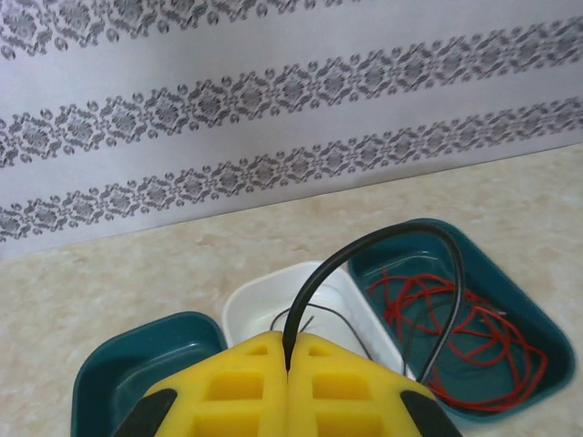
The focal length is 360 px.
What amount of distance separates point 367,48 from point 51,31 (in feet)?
1.27

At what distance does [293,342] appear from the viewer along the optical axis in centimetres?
8.4

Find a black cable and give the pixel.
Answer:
(364, 238)

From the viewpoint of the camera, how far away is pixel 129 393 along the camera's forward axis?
42.5cm

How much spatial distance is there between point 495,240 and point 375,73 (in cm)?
30.7

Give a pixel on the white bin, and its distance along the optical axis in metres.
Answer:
(244, 308), 0.455 metres

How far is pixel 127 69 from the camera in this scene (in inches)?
17.64

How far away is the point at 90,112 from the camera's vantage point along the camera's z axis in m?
0.47

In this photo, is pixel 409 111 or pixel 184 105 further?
pixel 409 111

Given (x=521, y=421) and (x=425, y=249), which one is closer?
(x=521, y=421)

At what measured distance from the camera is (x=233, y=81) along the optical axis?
48.4 centimetres

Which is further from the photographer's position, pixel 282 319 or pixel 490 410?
pixel 282 319

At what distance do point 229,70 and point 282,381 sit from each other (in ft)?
1.55

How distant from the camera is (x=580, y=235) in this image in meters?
0.53

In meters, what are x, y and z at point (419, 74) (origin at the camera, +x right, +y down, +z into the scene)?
(0.198, -0.217, 0.525)

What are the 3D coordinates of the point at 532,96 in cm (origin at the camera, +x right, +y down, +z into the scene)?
(40.9, -20.8, 58.6)

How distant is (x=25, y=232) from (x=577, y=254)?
0.85 meters

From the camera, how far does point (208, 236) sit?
603mm

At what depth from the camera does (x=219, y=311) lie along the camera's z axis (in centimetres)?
49.8
